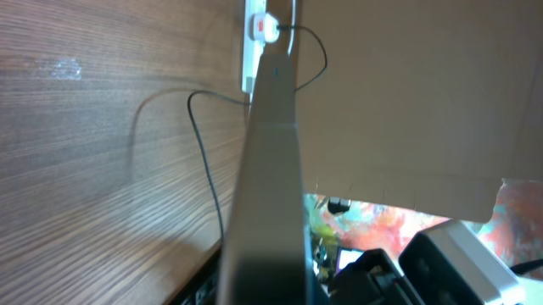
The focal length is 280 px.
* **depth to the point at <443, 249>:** 13.0 cm
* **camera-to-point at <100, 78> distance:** 26.7 cm
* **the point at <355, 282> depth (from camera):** 17.3 cm
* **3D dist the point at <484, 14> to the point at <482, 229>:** 222.9 cm
